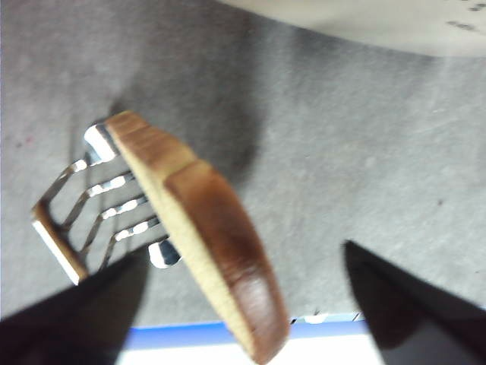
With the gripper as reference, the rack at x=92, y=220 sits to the left.
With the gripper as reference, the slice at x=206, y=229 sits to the left.
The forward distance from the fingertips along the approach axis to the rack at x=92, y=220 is 10.1 centimeters.
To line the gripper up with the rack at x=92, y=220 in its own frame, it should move 10.8 centimeters to the left and 3.7 centimeters down.
